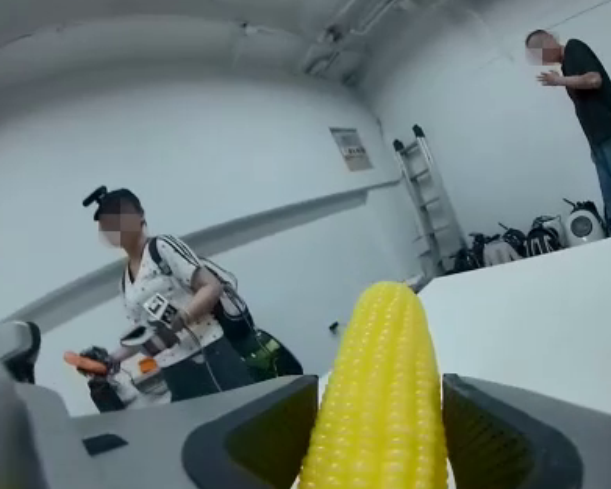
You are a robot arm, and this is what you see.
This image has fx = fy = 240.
**What depth would a depth sensor at the camera report for pixel (310, 217), in cm? Digits only.**
211

**Camera distance of the yellow corn cob at (375, 469), in cm? Digits only.**
6

